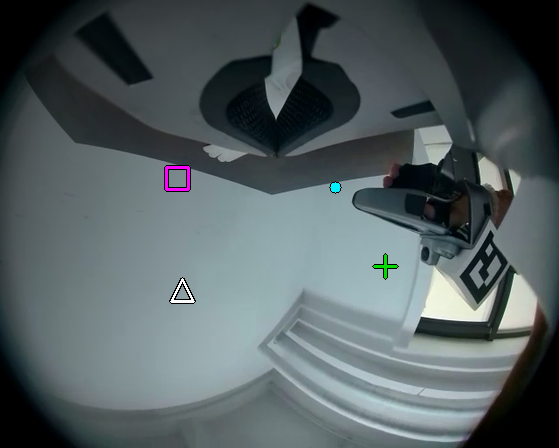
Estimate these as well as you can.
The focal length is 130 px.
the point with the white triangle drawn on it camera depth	56 cm
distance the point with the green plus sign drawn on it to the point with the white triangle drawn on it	133 cm
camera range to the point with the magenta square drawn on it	55 cm
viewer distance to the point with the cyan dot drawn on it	117 cm
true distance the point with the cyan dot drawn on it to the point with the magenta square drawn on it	122 cm
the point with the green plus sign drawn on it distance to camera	80 cm
